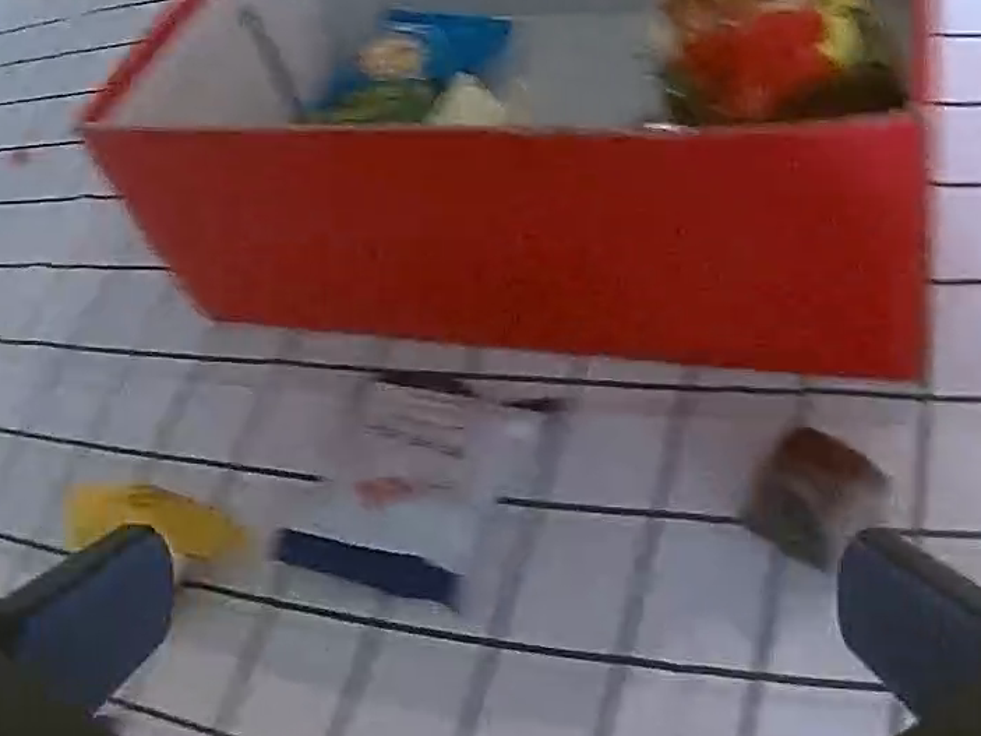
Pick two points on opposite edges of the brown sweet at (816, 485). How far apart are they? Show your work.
Physical span ≈ 3.5 cm
Opposite edges: (777, 548), (845, 441)
Span in the image = √((845 - 777)² + (548 - 441)²) = 127 px
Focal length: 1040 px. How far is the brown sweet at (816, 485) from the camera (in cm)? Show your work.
Distance from the camera = focal length × physical span / span in the image = 1040 × 3.5 / 127 = 28.7 cm
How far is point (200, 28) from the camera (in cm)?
39.2
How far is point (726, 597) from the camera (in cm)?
27.8
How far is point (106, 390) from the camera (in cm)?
40.8
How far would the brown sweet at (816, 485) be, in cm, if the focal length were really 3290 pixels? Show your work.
Distance from the camera = focal length × physical span / span in the image = 3290 × 3.5 / 127 = 90.7 cm
